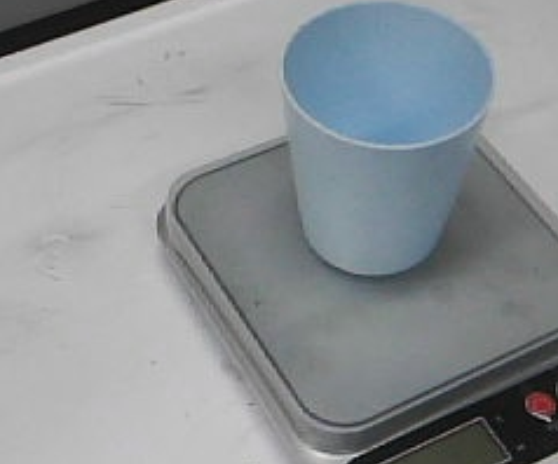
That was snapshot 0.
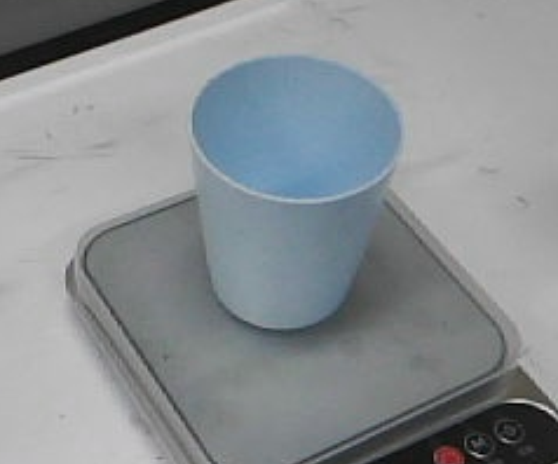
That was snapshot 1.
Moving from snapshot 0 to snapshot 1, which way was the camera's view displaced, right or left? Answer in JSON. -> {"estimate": "right"}
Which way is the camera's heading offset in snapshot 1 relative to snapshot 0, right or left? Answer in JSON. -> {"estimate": "right"}
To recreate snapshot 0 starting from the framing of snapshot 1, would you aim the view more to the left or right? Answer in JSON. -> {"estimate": "left"}
